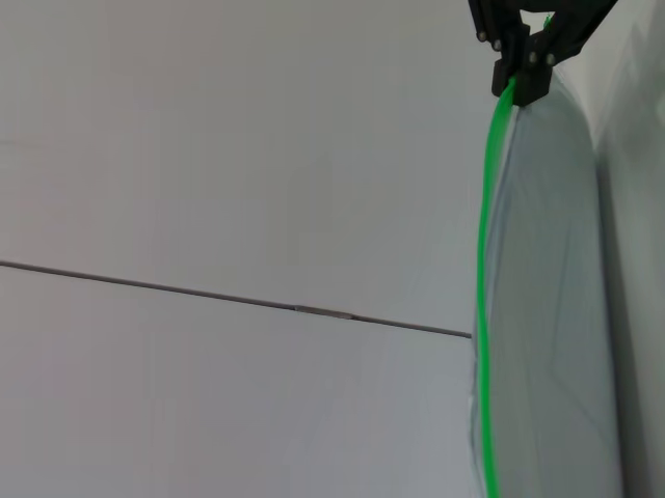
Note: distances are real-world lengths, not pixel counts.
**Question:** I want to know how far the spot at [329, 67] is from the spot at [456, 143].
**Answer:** roughly 11.2 centimetres

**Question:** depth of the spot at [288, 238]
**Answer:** roughly 45.4 centimetres

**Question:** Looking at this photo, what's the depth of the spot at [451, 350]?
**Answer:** roughly 47.9 centimetres

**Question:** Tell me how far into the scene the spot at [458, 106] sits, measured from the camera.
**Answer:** roughly 48.6 centimetres

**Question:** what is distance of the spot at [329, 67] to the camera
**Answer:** roughly 46.2 centimetres

